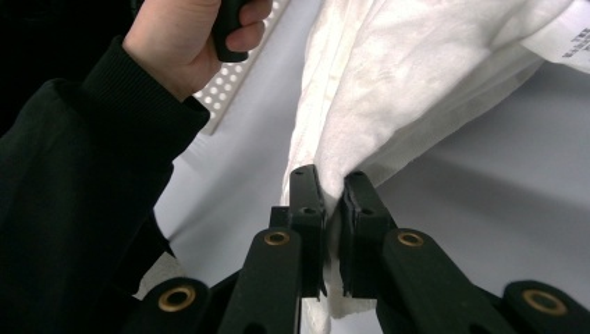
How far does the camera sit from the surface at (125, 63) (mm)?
187 millimetres.

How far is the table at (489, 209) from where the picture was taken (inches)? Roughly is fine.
6 inches.

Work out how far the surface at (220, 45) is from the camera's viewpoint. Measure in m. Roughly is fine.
0.22 metres.

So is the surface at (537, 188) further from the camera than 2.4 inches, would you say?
Yes.

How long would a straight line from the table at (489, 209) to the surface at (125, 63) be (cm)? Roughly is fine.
23 centimetres.

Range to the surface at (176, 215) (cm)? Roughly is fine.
40 centimetres.

